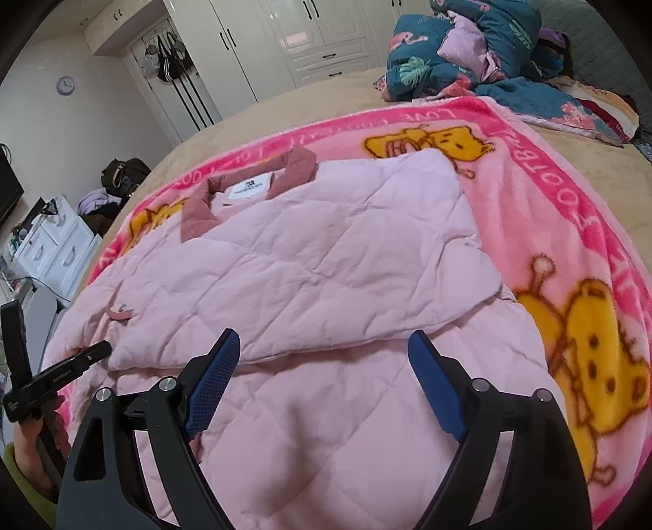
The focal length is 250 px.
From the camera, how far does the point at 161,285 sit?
234 mm

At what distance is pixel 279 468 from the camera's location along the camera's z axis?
0.119 meters

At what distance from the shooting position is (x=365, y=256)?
179 mm

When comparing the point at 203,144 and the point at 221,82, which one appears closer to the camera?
the point at 203,144

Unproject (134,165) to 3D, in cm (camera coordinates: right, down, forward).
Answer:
(-165.5, -89.0, 157.8)

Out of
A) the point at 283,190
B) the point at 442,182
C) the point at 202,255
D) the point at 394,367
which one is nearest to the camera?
the point at 394,367

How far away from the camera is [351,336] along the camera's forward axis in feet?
0.507

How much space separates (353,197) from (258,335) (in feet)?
0.472

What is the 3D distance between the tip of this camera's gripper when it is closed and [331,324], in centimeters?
3.2

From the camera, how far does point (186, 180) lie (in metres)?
0.546

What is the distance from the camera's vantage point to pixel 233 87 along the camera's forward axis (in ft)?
5.942

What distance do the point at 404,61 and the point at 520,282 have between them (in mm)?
681

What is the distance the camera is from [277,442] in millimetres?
132

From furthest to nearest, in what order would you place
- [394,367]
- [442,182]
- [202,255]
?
1. [202,255]
2. [442,182]
3. [394,367]

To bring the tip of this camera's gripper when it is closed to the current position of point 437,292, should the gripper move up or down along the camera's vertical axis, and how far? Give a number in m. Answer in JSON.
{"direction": "up", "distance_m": 0.020}

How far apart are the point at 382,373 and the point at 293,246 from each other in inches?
4.78

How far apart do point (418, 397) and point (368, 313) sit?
63mm

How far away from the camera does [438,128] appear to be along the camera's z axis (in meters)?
0.382

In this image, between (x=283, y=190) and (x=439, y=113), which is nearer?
(x=283, y=190)

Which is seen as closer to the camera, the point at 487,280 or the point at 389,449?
the point at 389,449

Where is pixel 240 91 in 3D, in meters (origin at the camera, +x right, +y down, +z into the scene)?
(-0.804, -1.689, 1.855)

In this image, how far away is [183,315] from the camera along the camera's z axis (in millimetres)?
192

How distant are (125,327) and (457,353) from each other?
339mm

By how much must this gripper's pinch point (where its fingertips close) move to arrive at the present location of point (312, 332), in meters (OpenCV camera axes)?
(-0.009, 0.005, 0.030)

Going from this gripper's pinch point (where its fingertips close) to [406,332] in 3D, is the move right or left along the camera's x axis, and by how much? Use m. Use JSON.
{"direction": "right", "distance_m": 0.052}

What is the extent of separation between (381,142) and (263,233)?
0.950 ft

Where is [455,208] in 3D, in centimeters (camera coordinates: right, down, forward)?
(10.8, -4.9, 18.2)
